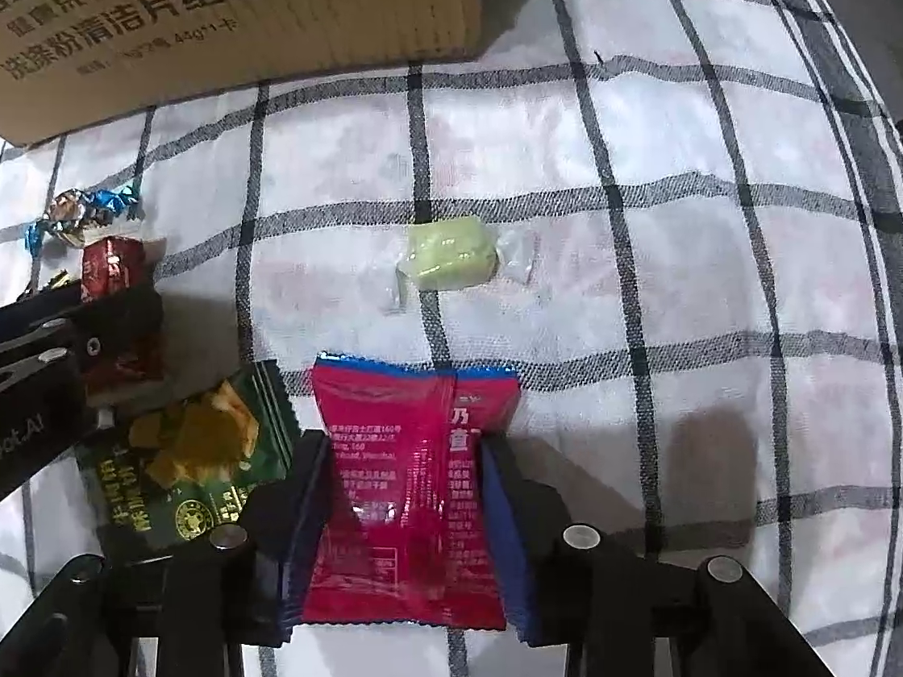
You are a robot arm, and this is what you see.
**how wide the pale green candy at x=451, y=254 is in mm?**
27

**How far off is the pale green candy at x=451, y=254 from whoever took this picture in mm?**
142

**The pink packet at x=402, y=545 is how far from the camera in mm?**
113

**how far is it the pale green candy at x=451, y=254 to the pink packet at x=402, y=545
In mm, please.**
81

